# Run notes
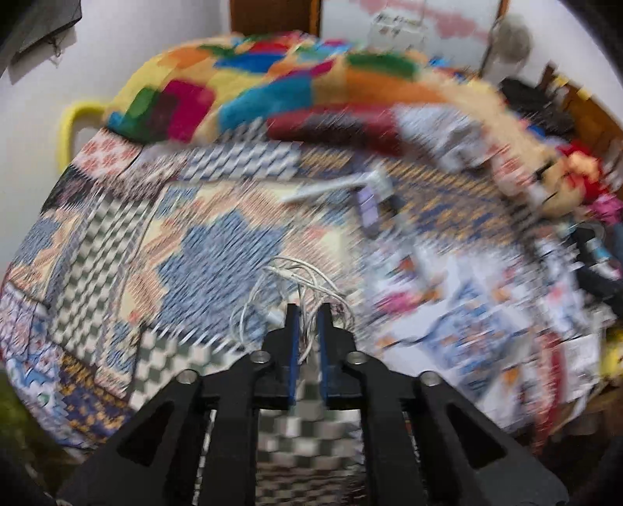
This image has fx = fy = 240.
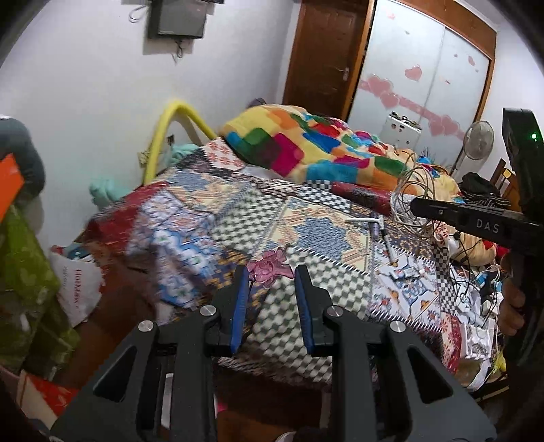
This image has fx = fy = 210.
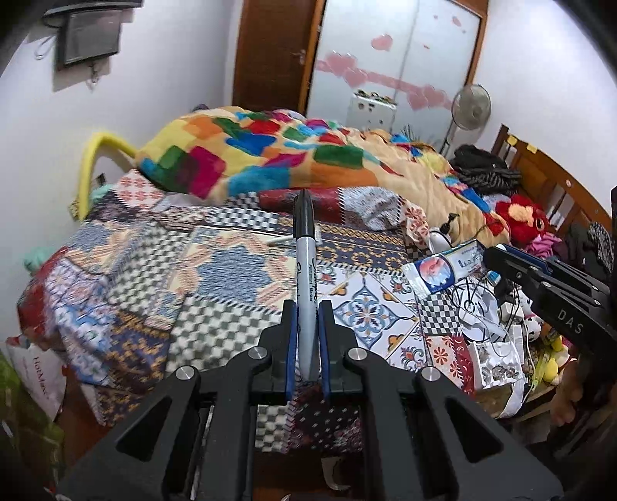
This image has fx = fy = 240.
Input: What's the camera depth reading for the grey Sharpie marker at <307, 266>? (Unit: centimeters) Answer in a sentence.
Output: From the viewpoint of this photo, the grey Sharpie marker at <307, 266> is 13.7 centimeters away.
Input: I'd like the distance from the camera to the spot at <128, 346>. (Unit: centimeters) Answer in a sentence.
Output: In camera coordinates, the spot at <128, 346> has a depth of 25.9 centimeters.
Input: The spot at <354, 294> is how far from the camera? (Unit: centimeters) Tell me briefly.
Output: The depth at the spot at <354, 294> is 39.5 centimeters.
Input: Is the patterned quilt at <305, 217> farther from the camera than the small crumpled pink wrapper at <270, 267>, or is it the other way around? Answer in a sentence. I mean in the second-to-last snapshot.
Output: Of the patterned quilt at <305, 217> and the small crumpled pink wrapper at <270, 267>, the one sitting further away is the patterned quilt.
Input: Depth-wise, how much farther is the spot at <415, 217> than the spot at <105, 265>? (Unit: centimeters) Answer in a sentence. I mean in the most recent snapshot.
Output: With the spot at <105, 265> set to zero depth, the spot at <415, 217> sits at 23.4 centimeters.
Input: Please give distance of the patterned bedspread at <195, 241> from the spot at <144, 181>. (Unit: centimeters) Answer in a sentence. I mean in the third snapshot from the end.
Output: The real-world distance between the patterned bedspread at <195, 241> and the spot at <144, 181> is approximately 15.7 centimeters.
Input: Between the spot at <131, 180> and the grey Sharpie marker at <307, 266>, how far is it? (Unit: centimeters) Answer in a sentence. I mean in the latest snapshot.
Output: The actual distance between the grey Sharpie marker at <307, 266> and the spot at <131, 180> is close to 75.4 centimeters.
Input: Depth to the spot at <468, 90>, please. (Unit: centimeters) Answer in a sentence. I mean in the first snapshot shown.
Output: The distance between the lens and the spot at <468, 90> is 39.7 centimeters.
